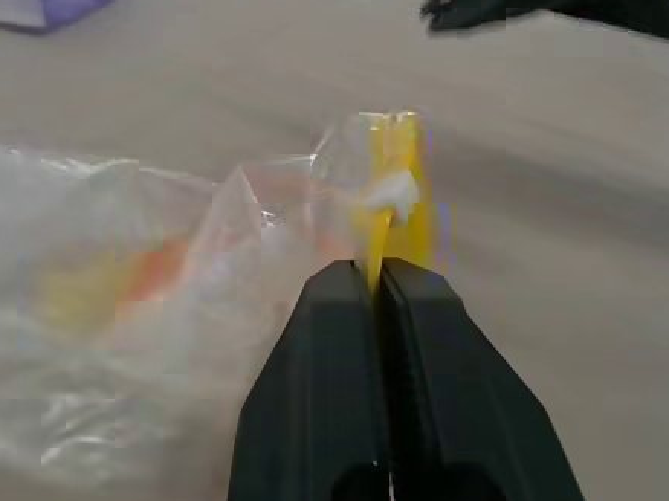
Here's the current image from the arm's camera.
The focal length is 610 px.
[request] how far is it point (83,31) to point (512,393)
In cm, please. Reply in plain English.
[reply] Looks like 39.6cm.
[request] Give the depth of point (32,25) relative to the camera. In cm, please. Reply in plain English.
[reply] The depth is 36.1cm.
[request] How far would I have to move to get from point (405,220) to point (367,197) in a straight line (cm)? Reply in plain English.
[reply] Best guess: 0.8cm.
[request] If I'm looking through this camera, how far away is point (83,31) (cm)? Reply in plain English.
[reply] The camera is 38.0cm from point (83,31).
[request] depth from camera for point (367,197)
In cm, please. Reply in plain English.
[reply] About 10.2cm.
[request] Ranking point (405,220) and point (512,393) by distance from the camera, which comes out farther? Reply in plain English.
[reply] The more distant is point (405,220).
